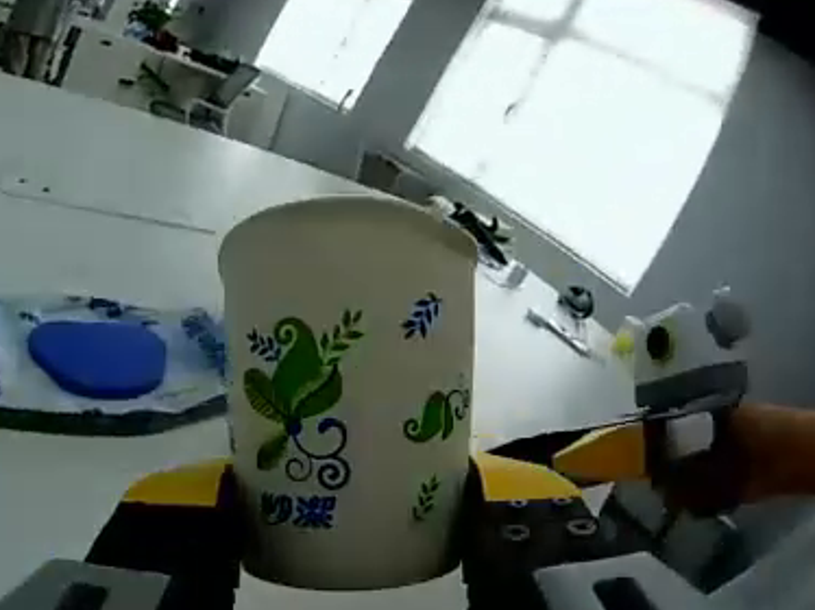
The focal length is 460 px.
<question>Which is closest to the camera between the blue pad package and the paper cup? Tell me briefly.</question>
<answer>The paper cup is nearer the lens.</answer>
<question>Ignore everything else; how wide is the paper cup? Tell me briefly.</question>
<answer>Around 5.3 cm, I'd say.</answer>
